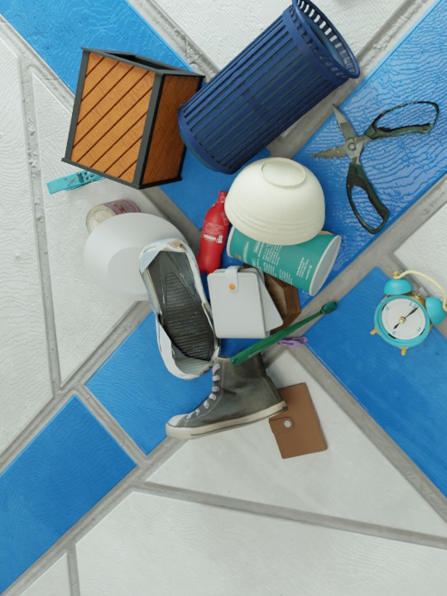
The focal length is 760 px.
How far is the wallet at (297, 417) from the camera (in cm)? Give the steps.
Edges: (282, 387), (305, 455)
Physical size across the view ≈ 11.9 cm
Apparent size = √((305 - 282)² + (455 - 387)²) = 72 px
Depth = focal length × physical size / apparent size = 760 × 11.9 / 72 = 125.6 cm
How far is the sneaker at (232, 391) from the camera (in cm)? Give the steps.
Edges: (166, 432), (284, 401)
Physical size across the view ≈ 20.6 cm
Apparent size = √((284 - 166)² + (432 - 401)²) = 122 px
Depth = focal length × physical size / apparent size = 760 × 20.6 / 122 = 128.3 cm
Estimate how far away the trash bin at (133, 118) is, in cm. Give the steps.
Edges: (145, 57), (115, 181)
Physical size across the view ≈ 19.6 cm
Apparent size = √((145 - 115)² + (181 - 57)²) = 128 px
Depth = focal length × physical size / apparent size = 760 × 19.6 / 128 = 116.4 cm
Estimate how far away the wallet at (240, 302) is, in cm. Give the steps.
Edges: (212, 316), (281, 316)
Physical size across the view ≈ 11.0 cm
Apparent size = 281 - 212 = 69 px
Depth = focal length × physical size / apparent size = 760 × 11.0 / 69 = 121.2 cm
